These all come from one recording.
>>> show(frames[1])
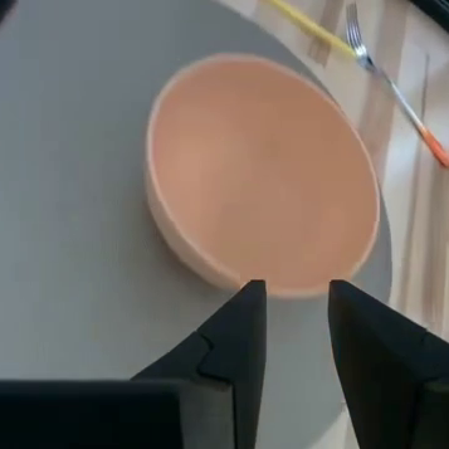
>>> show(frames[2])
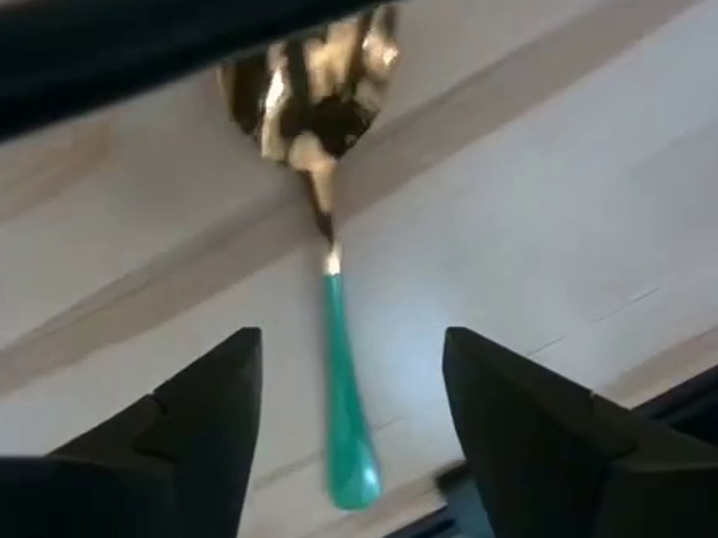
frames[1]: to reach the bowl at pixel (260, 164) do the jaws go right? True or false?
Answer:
false
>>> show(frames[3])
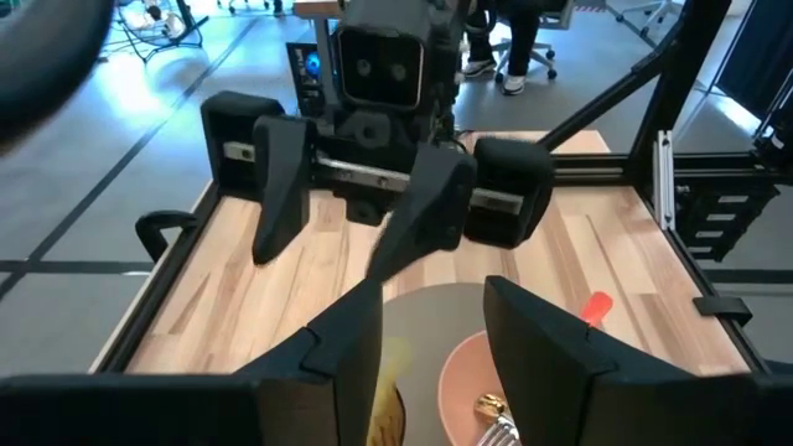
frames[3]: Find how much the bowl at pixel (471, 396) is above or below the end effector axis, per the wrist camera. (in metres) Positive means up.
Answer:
-0.248
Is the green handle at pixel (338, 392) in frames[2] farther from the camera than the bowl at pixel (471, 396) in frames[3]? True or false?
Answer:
false
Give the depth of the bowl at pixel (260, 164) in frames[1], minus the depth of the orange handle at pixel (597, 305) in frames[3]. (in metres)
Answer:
-0.089
